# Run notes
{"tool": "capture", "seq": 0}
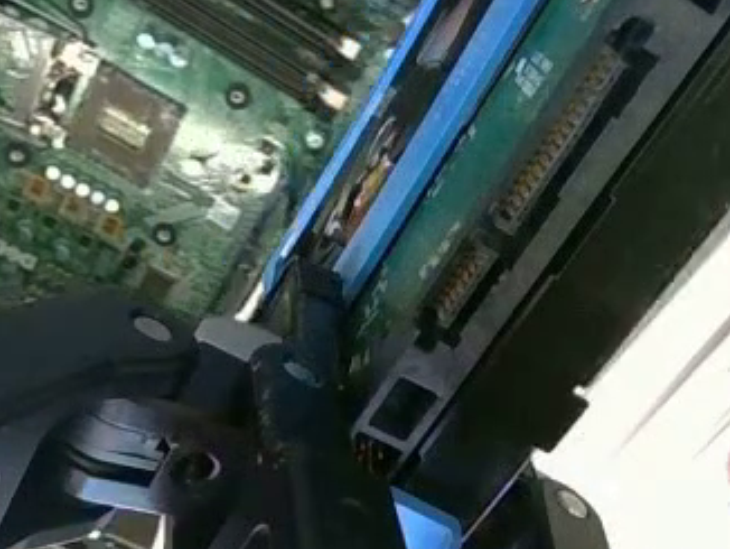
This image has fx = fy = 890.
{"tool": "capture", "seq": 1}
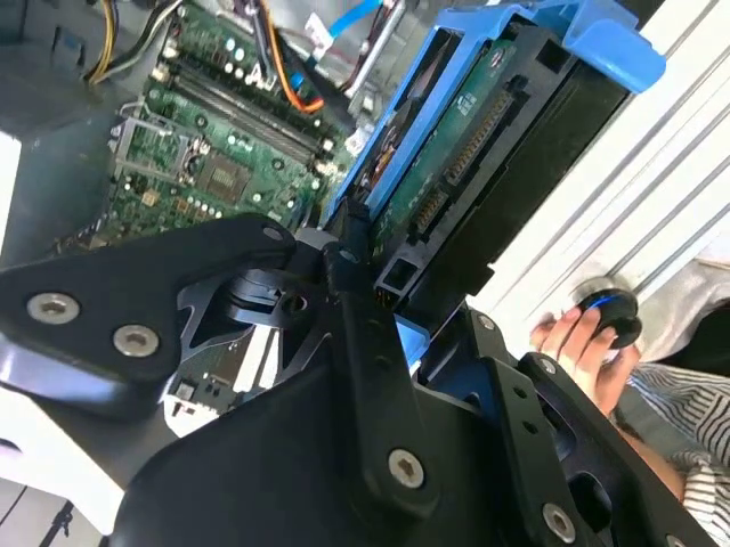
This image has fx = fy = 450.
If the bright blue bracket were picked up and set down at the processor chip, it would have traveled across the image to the left.
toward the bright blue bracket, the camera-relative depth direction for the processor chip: closer
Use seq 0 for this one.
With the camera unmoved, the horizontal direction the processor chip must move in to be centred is right.
